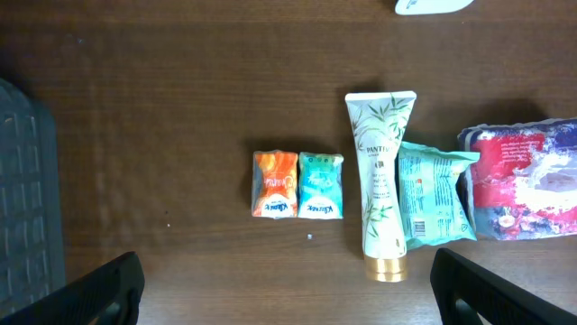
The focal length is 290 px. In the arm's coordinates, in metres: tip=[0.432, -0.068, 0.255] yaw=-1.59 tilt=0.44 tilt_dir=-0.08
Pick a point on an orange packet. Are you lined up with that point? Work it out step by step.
Orange packet: pixel (275, 204)
Where the gripper would land: (282, 190)
Offset right in the image ≈ -0.008 m
Offset up in the image ≈ -0.016 m
Image right, in the arm's axes = (cos(yaw), sin(yaw)) = (cos(-1.59), sin(-1.59)) = (-0.019, -1.000)
Image up, in the arm's axes = (-sin(yaw), cos(yaw)) = (1.000, -0.019)
Move = offset right * image right + offset up * image up = -0.008 * (-0.019, -1.000) + (-0.016) * (1.000, -0.019) = (-0.016, 0.008) m
New position = tip + move = (0.432, -0.068) + (-0.016, 0.008) = (0.416, -0.060) m
Distance to move = sqrt((-0.016)^2 + 0.008^2) = 0.018 m
Lined up (within 0.02 m)? 0.018 < 0.02, so yes
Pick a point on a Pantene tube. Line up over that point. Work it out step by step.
Pantene tube: pixel (380, 109)
Where the gripper would land: (282, 190)
Offset right in the image ≈ 0.106 m
Offset up in the image ≈ 0.090 m
Image right, in the arm's axes = (cos(yaw), sin(yaw)) = (cos(-1.59), sin(-1.59)) = (-0.019, -1.000)
Image up, in the arm's axes = (-sin(yaw), cos(yaw)) = (1.000, -0.019)
Move = offset right * image right + offset up * image up = 0.106 * (-0.019, -1.000) + 0.090 * (1.000, -0.019) = (0.088, -0.108) m
New position = tip + move = (0.432, -0.068) + (0.088, -0.108) = (0.520, -0.176) m
Distance to move = sqrt(0.088^2 + (-0.108)^2) = 0.139 m
Lined up already (within 0.02 m)? 0.139 >= 0.02, so no
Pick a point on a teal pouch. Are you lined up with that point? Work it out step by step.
Teal pouch: pixel (435, 222)
Where the gripper would land: (282, 190)
Offset right in the image ≈ 0.175 m
Offset up in the image ≈ -0.036 m
Image right, in the arm's axes = (cos(yaw), sin(yaw)) = (cos(-1.59), sin(-1.59)) = (-0.019, -1.000)
Image up, in the arm's axes = (-sin(yaw), cos(yaw)) = (1.000, -0.019)
Move = offset right * image right + offset up * image up = 0.175 * (-0.019, -1.000) + (-0.036) * (1.000, -0.019) = (-0.039, -0.174) m
New position = tip + move = (0.432, -0.068) + (-0.039, -0.174) = (0.393, -0.242) m
Distance to move = sqrt((-0.039)^2 + (-0.174)^2) = 0.178 m
Lined up (within 0.02 m)? 0.178 >= 0.02, so no
